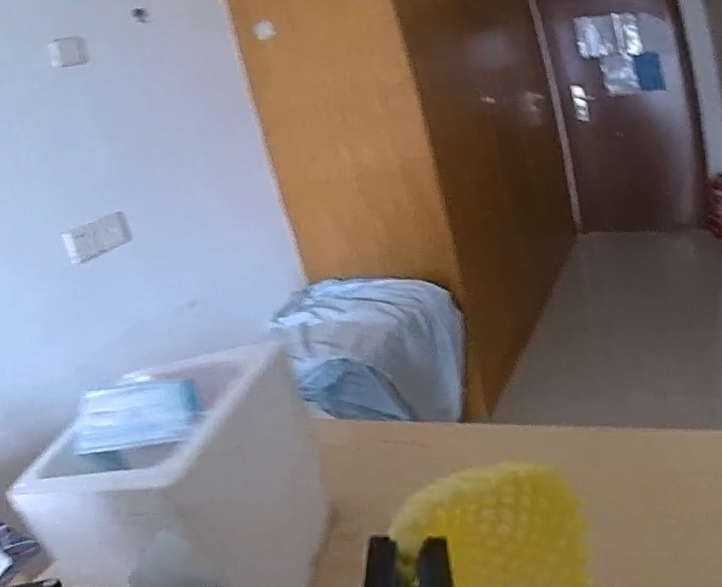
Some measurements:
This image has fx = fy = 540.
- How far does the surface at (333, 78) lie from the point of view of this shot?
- 1.60 m.
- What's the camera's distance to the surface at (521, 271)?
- 2.29 m.
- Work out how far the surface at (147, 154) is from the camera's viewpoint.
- 1.38 m.
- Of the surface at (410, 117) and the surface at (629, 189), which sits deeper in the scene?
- The surface at (629, 189).
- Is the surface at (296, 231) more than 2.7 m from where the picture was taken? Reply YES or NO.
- NO.
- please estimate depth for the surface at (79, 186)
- 1.20 m.
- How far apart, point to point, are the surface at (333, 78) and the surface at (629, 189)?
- 2.70 m.
